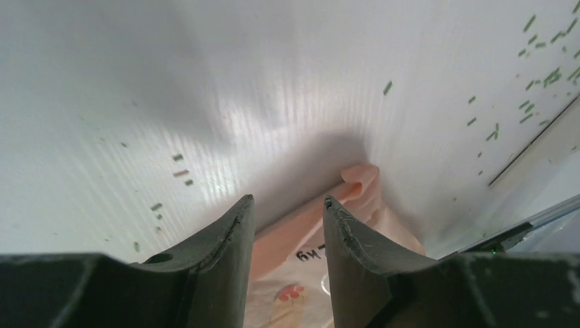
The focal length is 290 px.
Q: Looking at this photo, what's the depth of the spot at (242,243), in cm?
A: 10.5 cm
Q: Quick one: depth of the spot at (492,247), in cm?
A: 47.7 cm
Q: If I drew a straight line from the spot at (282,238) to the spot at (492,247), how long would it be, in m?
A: 0.459 m
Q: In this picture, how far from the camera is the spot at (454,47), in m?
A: 0.167 m
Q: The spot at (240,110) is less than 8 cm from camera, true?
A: Nope
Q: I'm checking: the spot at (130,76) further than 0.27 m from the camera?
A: Nope
